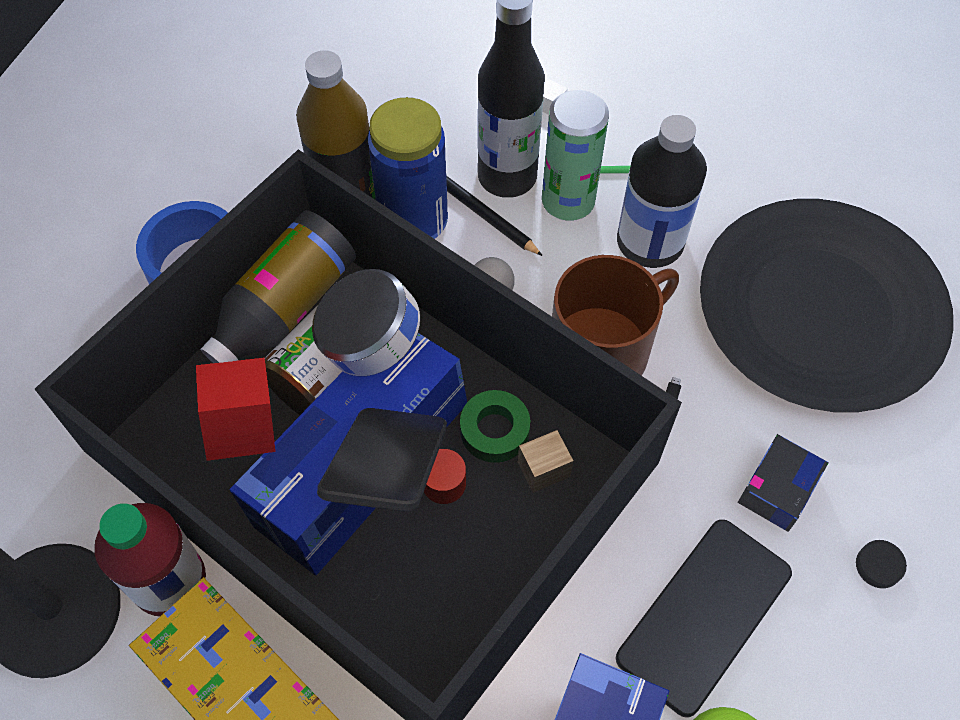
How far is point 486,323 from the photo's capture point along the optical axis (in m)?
0.937

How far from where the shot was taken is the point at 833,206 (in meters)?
1.045

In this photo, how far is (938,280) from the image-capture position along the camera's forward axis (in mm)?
1004

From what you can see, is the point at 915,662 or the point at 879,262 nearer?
the point at 915,662

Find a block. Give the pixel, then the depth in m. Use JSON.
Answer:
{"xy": [545, 461], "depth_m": 0.896}

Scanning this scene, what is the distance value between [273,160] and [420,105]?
218 millimetres

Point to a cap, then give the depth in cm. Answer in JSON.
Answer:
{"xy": [881, 564], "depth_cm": 88.2}

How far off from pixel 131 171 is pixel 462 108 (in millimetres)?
342

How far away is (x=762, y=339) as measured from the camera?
3.250 ft

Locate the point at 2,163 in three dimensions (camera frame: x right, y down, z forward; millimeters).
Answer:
(-482, -198, 1090)

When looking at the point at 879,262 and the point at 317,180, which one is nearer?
the point at 317,180

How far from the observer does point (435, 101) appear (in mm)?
1131

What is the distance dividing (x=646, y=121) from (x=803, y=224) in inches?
7.76

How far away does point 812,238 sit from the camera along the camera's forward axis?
3.413 ft

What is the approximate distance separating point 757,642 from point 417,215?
47.4 centimetres

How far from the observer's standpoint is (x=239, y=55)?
1161mm

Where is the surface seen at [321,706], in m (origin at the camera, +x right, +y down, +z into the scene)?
(-0.113, 0.247, 0.770)

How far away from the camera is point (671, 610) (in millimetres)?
867

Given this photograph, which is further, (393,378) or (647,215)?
(647,215)
